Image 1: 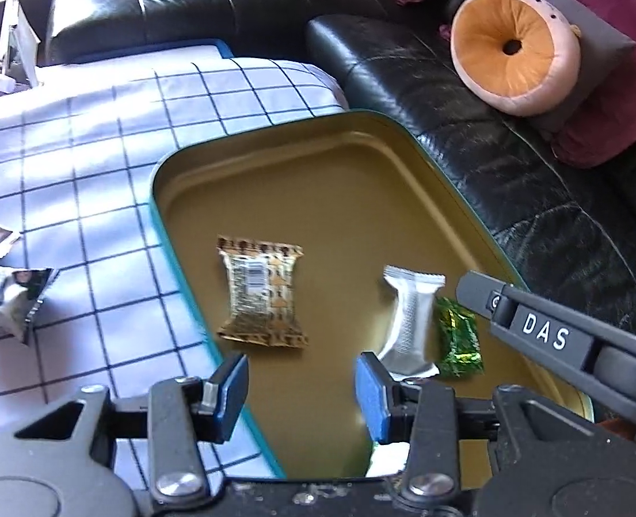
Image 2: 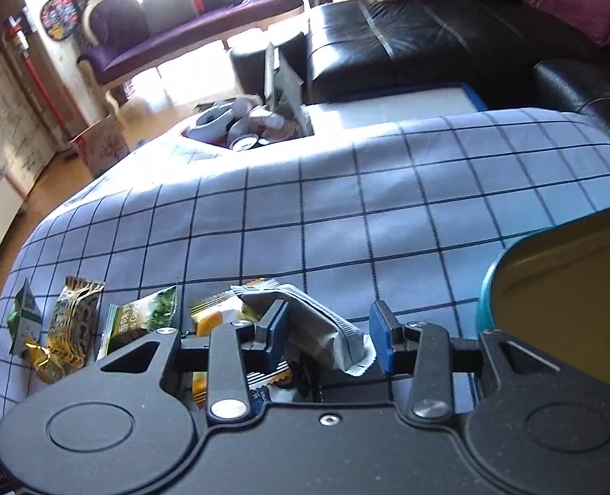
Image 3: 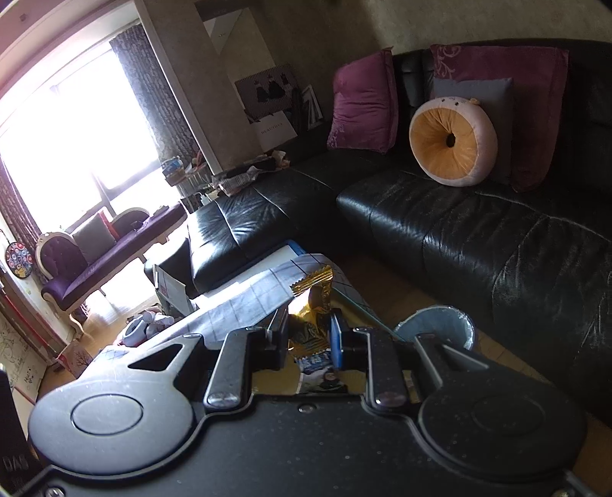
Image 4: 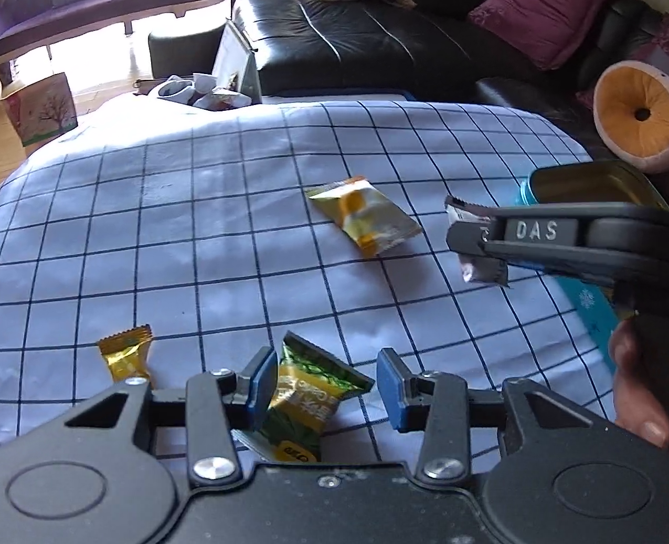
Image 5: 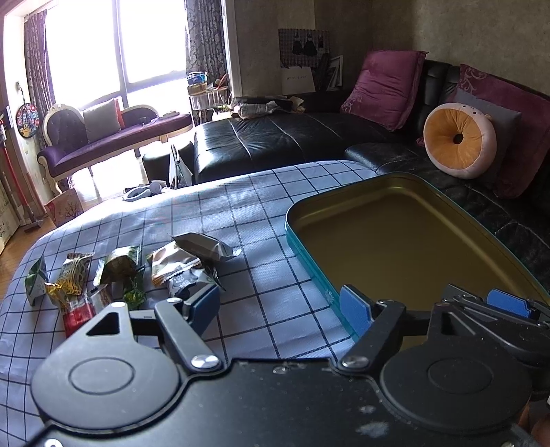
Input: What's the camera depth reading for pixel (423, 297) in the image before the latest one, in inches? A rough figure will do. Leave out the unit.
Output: 10
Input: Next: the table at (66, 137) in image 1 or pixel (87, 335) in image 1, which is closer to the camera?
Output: pixel (87, 335) in image 1
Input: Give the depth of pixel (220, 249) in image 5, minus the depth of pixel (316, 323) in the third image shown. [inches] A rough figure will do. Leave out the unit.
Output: 4
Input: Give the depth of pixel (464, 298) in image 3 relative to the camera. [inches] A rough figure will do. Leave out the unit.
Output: 27
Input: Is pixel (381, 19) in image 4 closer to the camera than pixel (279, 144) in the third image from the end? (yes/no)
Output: Yes.
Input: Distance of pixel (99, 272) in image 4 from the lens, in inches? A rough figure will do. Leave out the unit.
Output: 9
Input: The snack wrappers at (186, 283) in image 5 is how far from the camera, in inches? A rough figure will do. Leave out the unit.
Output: 8
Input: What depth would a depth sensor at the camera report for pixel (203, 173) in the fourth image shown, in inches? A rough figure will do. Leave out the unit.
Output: 11
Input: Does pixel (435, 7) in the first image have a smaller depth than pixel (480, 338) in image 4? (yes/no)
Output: No.
